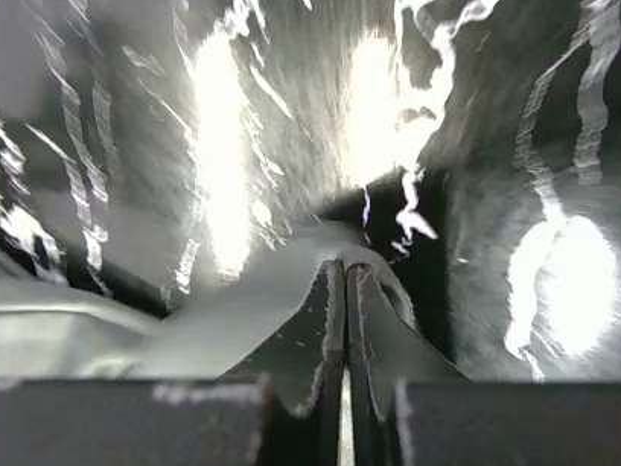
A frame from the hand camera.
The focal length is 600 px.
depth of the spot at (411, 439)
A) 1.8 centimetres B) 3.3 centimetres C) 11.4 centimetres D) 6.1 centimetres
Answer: B
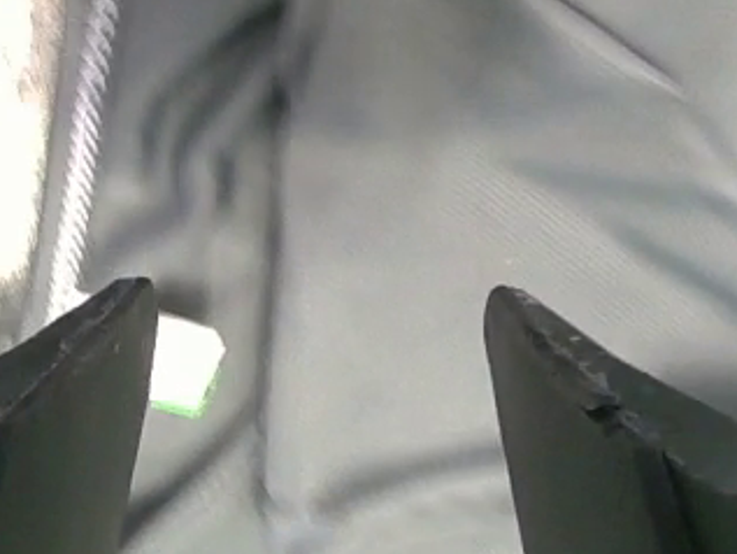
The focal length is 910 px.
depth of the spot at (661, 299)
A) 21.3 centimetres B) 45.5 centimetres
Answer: A
